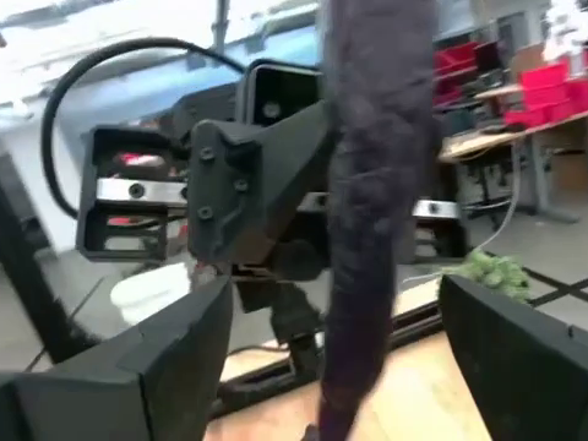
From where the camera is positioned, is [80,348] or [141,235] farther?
[80,348]

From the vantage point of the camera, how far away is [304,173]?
0.379 ft

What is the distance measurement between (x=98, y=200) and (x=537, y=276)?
8.587 feet

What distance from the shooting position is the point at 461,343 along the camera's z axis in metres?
0.093

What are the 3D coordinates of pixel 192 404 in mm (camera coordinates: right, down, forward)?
(-20, 36, 78)

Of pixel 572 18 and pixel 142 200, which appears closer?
pixel 142 200

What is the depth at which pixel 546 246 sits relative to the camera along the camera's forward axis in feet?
8.389

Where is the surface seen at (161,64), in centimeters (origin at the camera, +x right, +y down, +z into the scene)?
(-152.9, -179.9, 455.7)

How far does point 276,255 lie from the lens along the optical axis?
0.181 metres

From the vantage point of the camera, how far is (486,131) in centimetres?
283.7

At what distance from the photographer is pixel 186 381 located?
0.075 metres

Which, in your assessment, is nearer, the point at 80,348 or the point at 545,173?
the point at 80,348

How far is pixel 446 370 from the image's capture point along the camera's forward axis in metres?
0.633

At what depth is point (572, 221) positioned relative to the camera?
2795 millimetres

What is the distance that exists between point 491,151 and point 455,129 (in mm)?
336

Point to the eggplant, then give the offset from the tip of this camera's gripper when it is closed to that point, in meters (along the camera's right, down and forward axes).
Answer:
[375,184], offset (0.009, -0.028, -0.011)

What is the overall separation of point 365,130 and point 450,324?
0.053 m

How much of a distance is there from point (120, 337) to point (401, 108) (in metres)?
0.077
